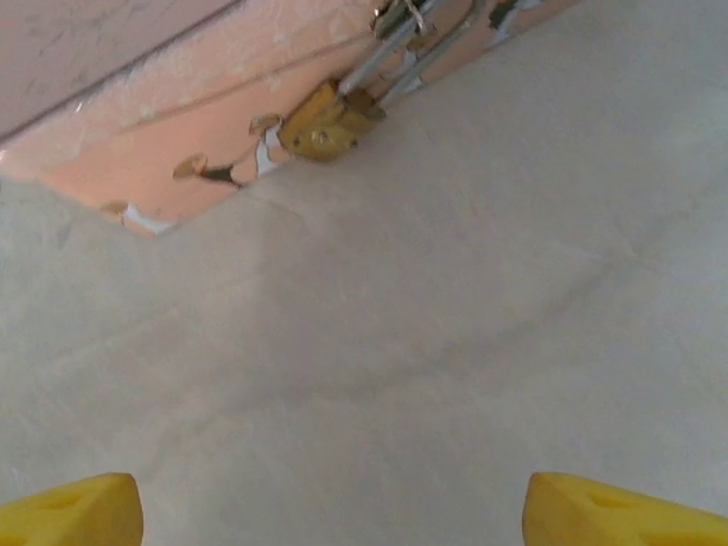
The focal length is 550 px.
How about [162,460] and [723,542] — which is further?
[162,460]

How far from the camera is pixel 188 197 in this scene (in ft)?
0.641

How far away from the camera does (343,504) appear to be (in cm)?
18.6

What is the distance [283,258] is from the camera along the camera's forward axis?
205 millimetres

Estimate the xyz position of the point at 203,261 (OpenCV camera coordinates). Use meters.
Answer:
(-0.062, -0.005, 0.208)

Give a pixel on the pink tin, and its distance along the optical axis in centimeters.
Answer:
(99, 45), 13.1 centimeters

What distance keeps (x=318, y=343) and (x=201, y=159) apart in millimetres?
75

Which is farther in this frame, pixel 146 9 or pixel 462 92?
pixel 462 92

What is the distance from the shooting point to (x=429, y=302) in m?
0.196

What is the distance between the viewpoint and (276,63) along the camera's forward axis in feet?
0.496

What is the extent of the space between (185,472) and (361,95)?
146mm

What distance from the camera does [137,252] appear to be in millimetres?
211

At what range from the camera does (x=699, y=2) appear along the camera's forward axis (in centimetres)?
20.7

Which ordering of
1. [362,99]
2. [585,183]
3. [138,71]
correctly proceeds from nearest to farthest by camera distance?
1. [138,71]
2. [362,99]
3. [585,183]

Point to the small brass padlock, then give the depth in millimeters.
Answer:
[329,117], 173 millimeters

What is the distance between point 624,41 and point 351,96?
108 mm

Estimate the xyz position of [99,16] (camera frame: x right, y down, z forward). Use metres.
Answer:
(-0.065, -0.063, 0.133)

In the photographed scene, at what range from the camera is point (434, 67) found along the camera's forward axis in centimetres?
20.2

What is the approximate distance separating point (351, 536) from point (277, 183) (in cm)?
13.1
